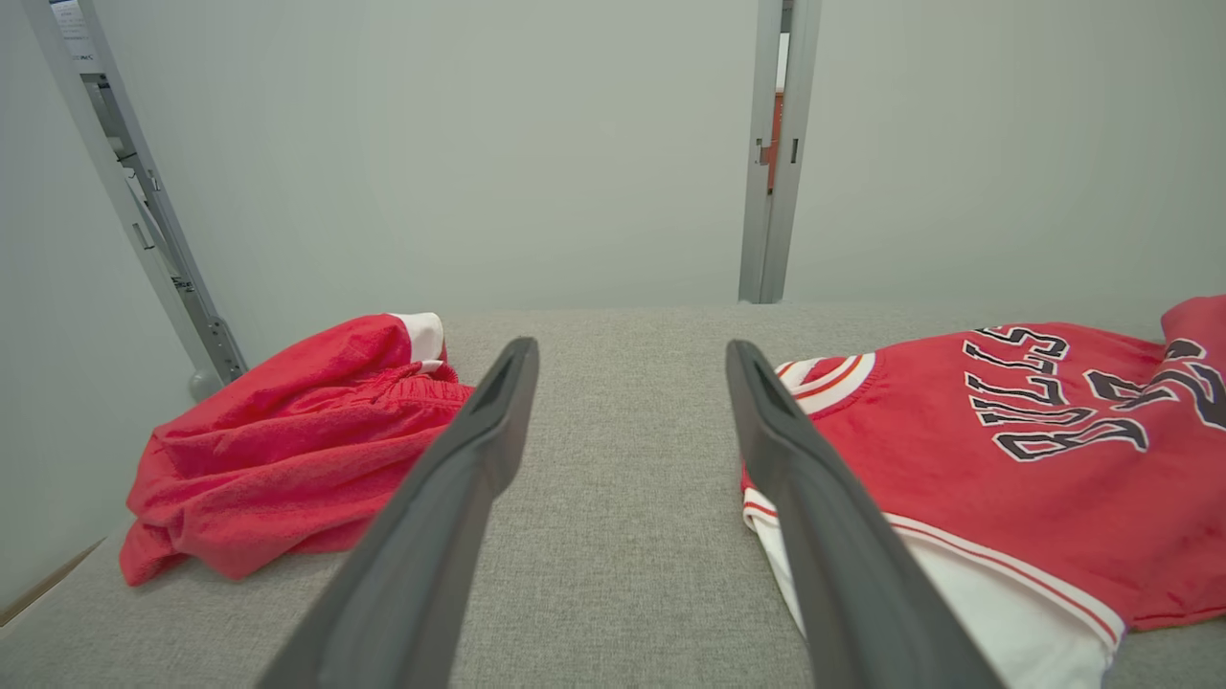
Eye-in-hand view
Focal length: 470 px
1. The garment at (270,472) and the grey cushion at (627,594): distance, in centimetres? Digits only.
18
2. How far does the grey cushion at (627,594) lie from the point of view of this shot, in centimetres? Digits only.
21
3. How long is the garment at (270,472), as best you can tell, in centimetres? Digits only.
20
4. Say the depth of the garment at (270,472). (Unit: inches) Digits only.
9
